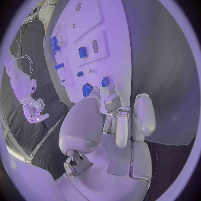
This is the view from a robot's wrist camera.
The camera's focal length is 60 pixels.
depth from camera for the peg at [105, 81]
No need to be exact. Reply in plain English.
Close to 0.13 m.

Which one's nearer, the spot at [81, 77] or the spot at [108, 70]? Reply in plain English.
Should be the spot at [108, 70].

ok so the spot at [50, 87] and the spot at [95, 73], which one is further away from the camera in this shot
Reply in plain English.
Looks like the spot at [50, 87].

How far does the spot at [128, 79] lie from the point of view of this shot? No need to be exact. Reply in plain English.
Somewhere near 0.12 m.

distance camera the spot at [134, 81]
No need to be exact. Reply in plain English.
It's about 0.12 m away.

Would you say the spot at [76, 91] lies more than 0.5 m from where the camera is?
no

